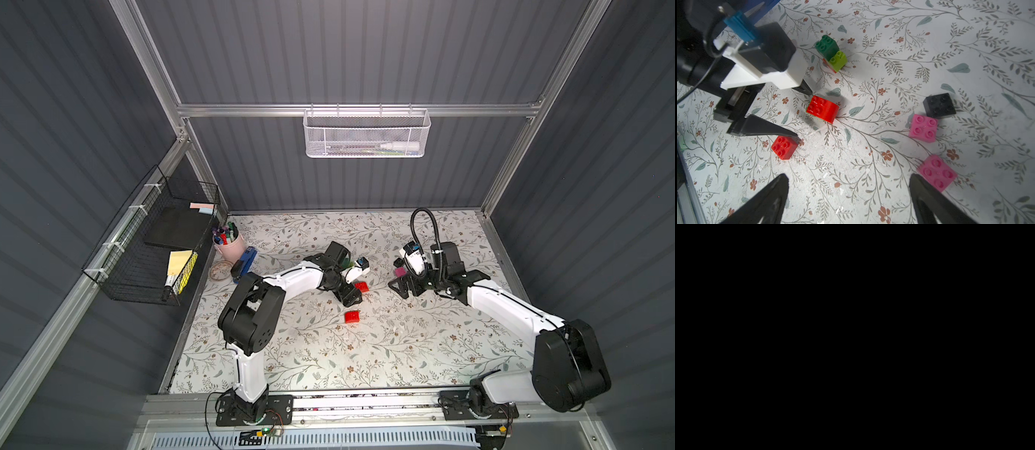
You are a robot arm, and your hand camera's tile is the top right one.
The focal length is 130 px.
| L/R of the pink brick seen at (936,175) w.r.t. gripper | Right. |
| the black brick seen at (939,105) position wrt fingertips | Right 13.1 cm, up 1.0 cm and forward 10.7 cm. |
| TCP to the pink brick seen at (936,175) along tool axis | 4.8 cm. |
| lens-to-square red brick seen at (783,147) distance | 23.2 cm. |
